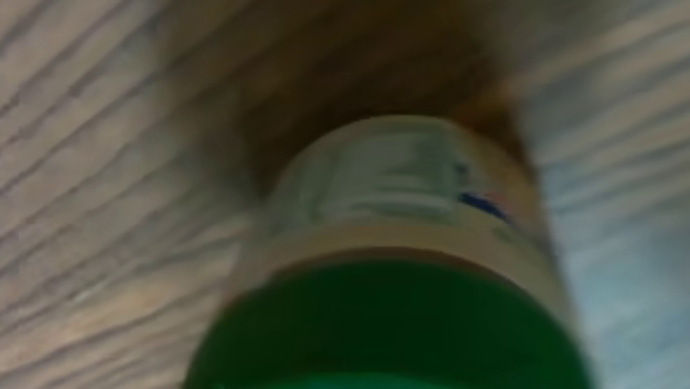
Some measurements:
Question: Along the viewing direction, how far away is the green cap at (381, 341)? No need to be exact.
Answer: Roughly 8 centimetres.

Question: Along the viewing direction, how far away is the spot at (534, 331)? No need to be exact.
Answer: Roughly 9 centimetres.

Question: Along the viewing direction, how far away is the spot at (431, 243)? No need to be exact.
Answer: Roughly 10 centimetres.

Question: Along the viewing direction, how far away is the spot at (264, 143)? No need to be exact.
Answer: Roughly 16 centimetres.

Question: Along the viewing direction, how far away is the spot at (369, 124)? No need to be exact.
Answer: Roughly 15 centimetres.

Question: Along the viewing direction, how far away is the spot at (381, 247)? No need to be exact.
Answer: Roughly 10 centimetres.

